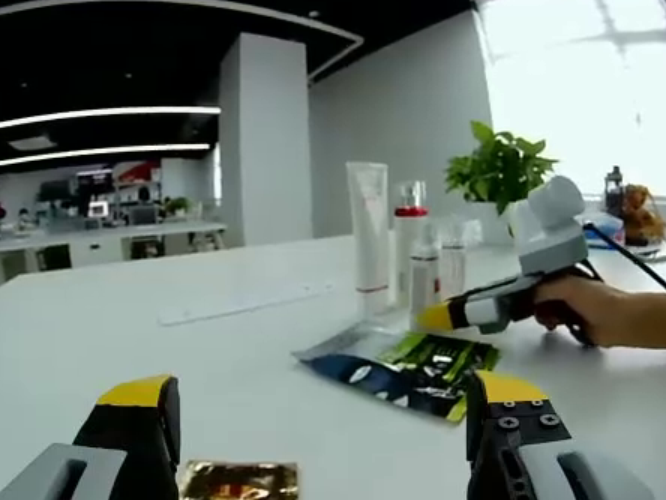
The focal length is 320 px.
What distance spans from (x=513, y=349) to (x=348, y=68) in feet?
11.760

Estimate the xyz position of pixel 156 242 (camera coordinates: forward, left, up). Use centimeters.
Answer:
(356.2, 220.8, 7.2)

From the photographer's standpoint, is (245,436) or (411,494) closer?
(411,494)

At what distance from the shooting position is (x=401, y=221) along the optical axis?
405 mm

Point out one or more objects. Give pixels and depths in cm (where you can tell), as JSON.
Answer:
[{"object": "potted plant", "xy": [500, 167], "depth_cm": 78.9}, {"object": "white table", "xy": [47, 350]}, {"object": "tube", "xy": [369, 236], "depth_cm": 37.9}]

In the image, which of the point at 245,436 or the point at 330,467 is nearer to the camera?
the point at 330,467

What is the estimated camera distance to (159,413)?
7.6cm

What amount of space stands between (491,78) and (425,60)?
0.683m

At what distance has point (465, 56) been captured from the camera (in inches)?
84.01

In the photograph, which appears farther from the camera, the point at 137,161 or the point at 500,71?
the point at 137,161

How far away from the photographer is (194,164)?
4434 millimetres

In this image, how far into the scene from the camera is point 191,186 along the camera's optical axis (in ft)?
14.550

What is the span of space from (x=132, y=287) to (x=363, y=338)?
45.5 cm

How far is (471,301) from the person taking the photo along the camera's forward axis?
0.863 ft

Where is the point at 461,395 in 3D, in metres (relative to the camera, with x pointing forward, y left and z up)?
(0.197, -0.092, -0.104)

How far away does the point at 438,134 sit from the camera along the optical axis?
2.505 metres

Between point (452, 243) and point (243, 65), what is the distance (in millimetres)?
2850

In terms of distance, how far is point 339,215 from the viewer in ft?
11.796
